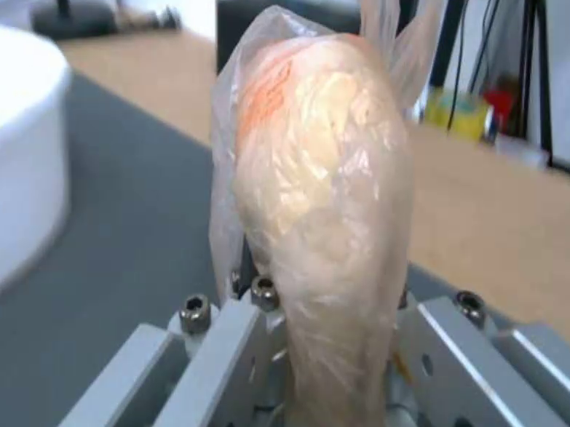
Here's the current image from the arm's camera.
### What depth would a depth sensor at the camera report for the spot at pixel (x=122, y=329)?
24.7 cm.

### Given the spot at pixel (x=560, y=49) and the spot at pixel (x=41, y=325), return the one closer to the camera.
The spot at pixel (x=41, y=325).

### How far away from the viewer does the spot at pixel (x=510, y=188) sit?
42.0 cm.

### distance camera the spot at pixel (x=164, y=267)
28.7 cm.

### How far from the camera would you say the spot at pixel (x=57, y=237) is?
29.3 cm.

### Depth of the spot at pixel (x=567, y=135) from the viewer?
237.2 cm.

